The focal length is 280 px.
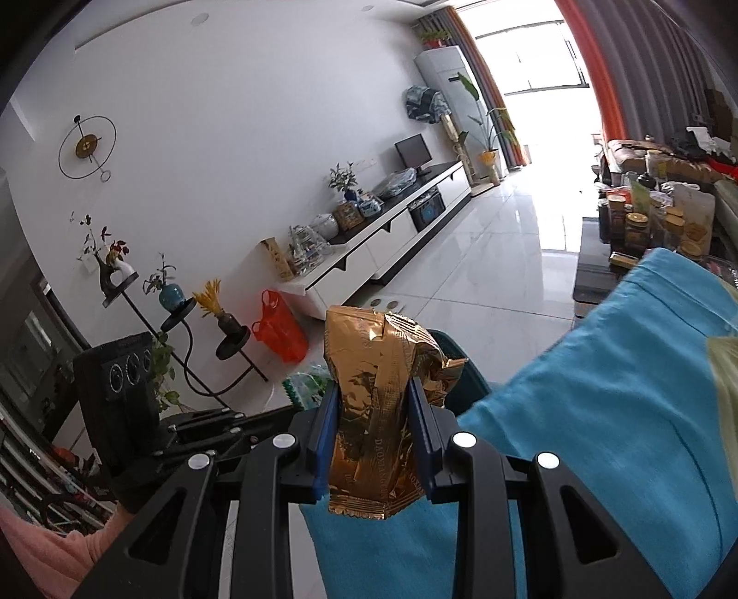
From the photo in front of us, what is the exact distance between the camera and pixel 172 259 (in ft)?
4.096

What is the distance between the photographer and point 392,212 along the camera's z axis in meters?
1.812

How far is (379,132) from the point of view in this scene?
6.678 feet

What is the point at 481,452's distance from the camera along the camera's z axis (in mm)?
74

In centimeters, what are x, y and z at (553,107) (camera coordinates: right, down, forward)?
(209.5, -244.3, 205.4)

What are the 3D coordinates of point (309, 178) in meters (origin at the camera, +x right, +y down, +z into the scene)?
(-0.423, -0.951, 1.710)

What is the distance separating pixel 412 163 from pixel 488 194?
2.756 feet

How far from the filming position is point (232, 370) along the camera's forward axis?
1.565 m

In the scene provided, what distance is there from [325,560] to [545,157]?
12.865ft

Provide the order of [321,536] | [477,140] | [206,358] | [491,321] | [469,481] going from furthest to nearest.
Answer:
[477,140], [206,358], [491,321], [321,536], [469,481]

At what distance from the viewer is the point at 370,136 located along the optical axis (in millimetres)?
1980

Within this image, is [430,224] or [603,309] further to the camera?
[430,224]

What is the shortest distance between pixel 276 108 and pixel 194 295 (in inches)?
52.53

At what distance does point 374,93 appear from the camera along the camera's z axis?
1918mm

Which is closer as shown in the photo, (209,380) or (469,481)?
(469,481)

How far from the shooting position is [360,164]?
6.449 ft

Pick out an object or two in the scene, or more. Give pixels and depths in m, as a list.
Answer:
- blue cloth (600, 438): 0.121 m
- gold packet (378, 392): 0.123 m

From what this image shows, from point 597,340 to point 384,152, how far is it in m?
2.414
